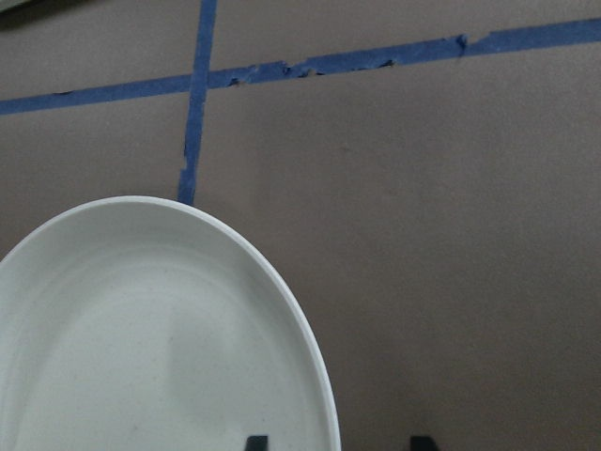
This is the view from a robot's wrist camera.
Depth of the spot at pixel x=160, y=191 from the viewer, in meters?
0.217 meters

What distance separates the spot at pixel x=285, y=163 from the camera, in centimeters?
19.7 centimeters

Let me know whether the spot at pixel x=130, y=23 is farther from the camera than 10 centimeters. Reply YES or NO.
YES

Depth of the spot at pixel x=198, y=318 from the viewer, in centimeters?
19.4 centimeters

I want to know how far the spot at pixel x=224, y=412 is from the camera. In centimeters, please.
18.2 centimeters

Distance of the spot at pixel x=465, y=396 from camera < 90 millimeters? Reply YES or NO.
NO

